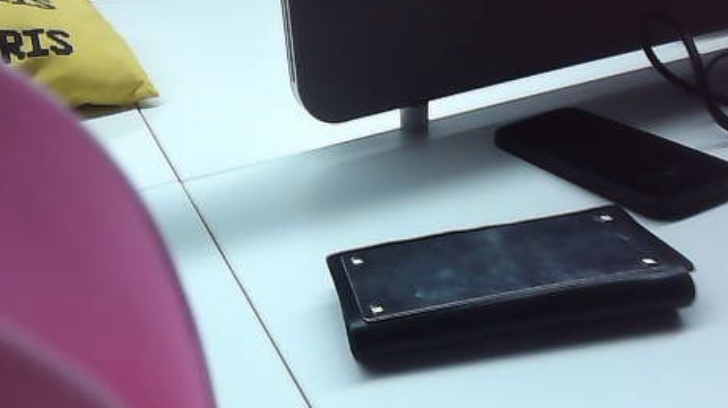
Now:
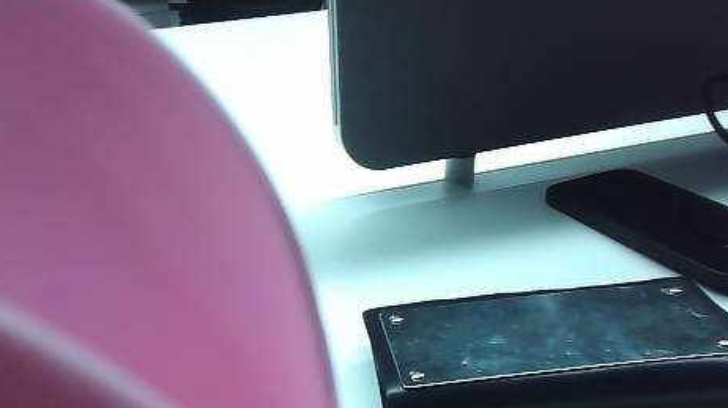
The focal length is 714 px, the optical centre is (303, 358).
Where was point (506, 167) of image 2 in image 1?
[459, 113]
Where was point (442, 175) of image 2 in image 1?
[398, 124]
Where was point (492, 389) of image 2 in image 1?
[442, 317]
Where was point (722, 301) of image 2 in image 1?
[650, 224]
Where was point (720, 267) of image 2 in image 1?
[650, 193]
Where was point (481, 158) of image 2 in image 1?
[434, 105]
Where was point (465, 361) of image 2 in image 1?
[418, 293]
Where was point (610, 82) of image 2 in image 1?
[550, 25]
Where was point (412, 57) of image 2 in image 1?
[360, 12]
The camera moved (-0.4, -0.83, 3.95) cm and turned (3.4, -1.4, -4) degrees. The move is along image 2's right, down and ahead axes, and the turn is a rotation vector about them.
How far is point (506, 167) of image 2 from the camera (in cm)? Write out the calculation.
In image 1: (459, 113)
Lens distortion: small
Corrected for the turn = (459, 113) rotated by (-3.4, 1.4, 4) degrees = (489, 170)
Shift in x = 489 - 506 = -17 px
Pixels from centre = 489 - 303 = 186 px
Depth = (focal length * move right - pixels from centre * move ahead) / shift = (714 * (-0.4) - 186 * 3.95) / (-17) = (-285.6 - 734.7) / (-17) = -1020.3 / (-17) = 60.0 cm
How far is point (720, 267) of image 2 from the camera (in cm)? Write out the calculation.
In image 1: (650, 193)
Lens distortion: small
Corrected for the turn = (650, 193) rotated by (-3.4, 1.4, 4) degrees = (677, 260)
Shift in x = 677 - 720 = -43 px
Pixels from centre = 677 - 303 = 374 px
Depth = (focal length * move right - pixels from centre * move ahead) / shift = (714 * (-0.4) - 374 * 3.95) / (-43) = (-285.6 - 1477.3) / (-43) = -1762.9 / (-43) = 41.0 cm
